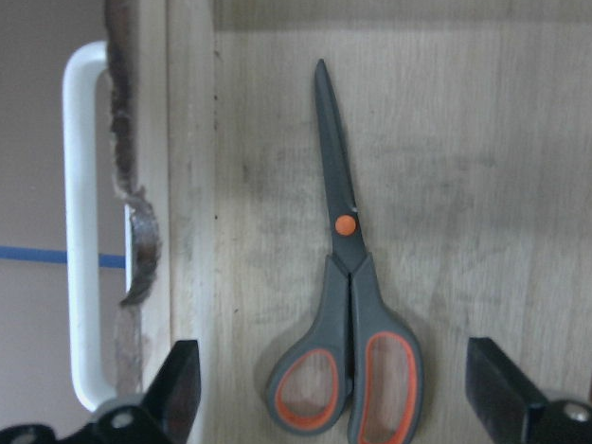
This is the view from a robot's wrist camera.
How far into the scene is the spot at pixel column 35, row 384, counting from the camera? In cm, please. 34.1 centimeters.
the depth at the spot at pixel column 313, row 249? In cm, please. 21.3 centimeters.
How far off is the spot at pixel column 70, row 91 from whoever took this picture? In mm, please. 180 millimeters.
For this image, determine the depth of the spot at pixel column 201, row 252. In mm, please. 198 millimeters.
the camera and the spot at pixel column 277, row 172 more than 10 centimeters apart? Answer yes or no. Yes.
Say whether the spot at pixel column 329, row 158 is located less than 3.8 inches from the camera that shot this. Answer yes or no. No.
